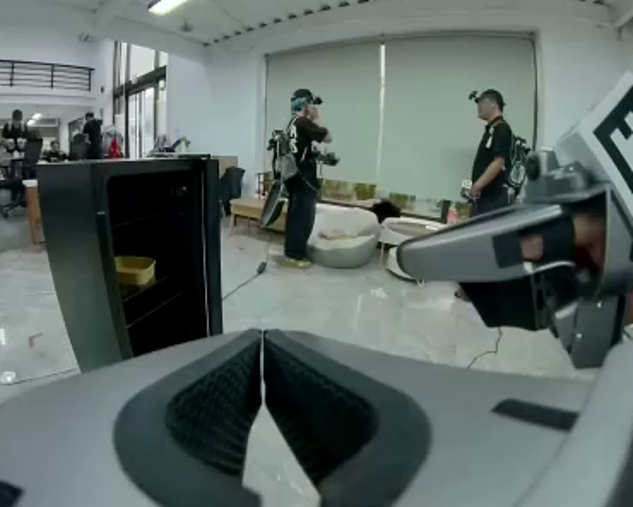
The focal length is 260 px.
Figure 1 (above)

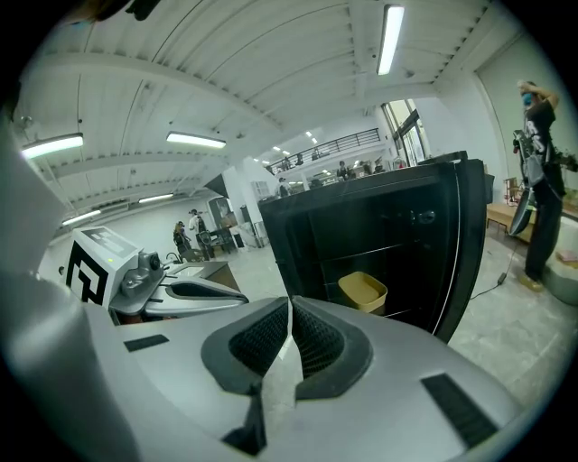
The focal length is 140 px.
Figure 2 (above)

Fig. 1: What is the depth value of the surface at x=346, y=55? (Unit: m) 2.86 meters
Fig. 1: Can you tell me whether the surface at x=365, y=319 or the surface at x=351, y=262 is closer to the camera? The surface at x=365, y=319
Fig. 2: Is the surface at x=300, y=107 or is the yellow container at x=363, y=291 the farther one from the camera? The surface at x=300, y=107
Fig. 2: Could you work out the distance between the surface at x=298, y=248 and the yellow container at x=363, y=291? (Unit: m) 0.34 meters
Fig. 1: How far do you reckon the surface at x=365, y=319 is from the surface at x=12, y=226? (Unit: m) 4.12 meters
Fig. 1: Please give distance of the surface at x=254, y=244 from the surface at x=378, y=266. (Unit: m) 1.40 meters
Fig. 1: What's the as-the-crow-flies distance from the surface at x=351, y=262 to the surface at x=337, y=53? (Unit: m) 2.72 meters
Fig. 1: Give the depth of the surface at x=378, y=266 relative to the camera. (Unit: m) 2.76 meters
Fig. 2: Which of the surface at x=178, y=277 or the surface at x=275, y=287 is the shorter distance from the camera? The surface at x=178, y=277
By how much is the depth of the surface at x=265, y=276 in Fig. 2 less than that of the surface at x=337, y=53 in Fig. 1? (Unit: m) 0.73 meters
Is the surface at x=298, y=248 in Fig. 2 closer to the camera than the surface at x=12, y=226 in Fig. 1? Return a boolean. True
